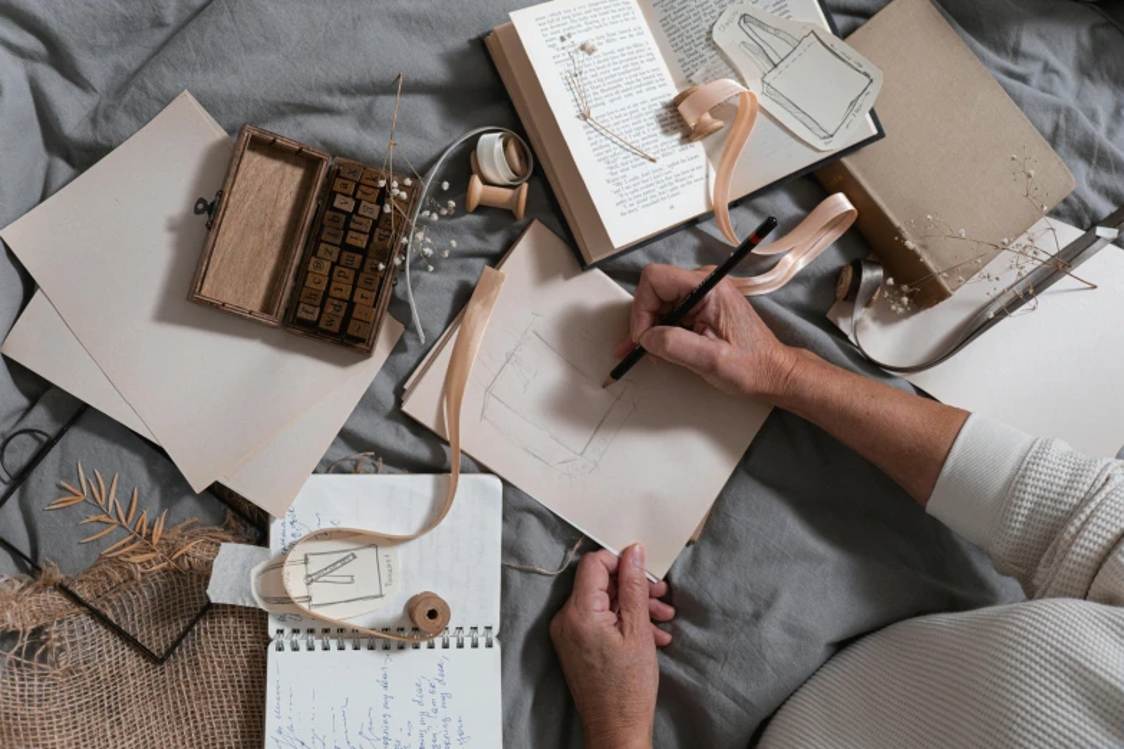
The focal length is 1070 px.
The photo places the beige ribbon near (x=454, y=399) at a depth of seventy-two centimetres.
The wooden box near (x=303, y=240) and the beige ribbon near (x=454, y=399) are fourteen centimetres apart.
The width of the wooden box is fourteen centimetres.
